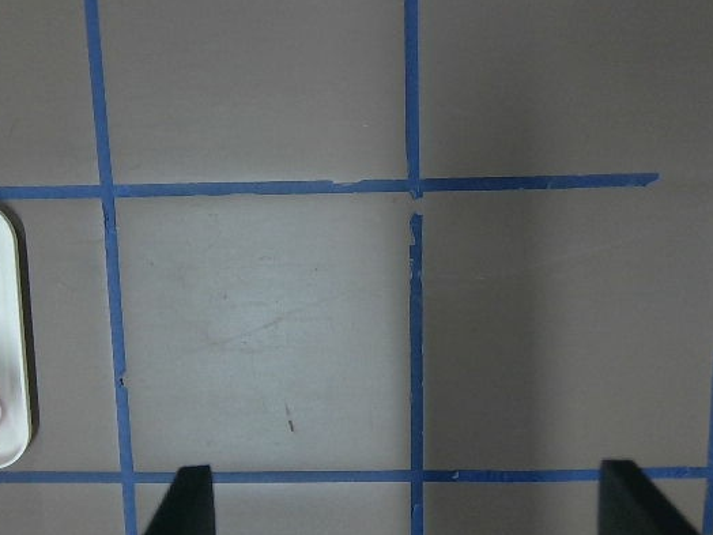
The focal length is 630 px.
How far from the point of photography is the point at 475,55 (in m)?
0.47

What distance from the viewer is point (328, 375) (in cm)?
51.3

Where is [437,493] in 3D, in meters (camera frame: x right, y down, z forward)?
(0.067, 0.187, 0.529)

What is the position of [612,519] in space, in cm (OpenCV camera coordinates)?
(5.6, 5.5, 13.9)

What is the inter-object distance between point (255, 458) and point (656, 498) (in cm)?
44.1

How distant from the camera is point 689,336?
0.50 m

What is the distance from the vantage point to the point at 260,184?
19.15 inches

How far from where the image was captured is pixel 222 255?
1.631 ft

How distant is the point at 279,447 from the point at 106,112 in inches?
11.79

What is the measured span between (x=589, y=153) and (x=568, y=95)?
0.05 metres

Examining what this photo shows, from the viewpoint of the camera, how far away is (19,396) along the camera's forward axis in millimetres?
517

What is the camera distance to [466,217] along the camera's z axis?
1.599 feet

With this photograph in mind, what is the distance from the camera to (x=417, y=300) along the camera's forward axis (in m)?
0.50

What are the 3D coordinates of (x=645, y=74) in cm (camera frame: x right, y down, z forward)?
(21.5, -14.4, 46.5)

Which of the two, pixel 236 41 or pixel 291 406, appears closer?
pixel 236 41

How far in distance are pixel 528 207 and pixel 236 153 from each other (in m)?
0.23

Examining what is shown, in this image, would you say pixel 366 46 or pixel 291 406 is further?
pixel 291 406

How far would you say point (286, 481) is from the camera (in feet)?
1.74

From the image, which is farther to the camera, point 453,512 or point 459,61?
point 453,512

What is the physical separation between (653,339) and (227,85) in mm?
386

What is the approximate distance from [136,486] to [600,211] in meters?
0.44
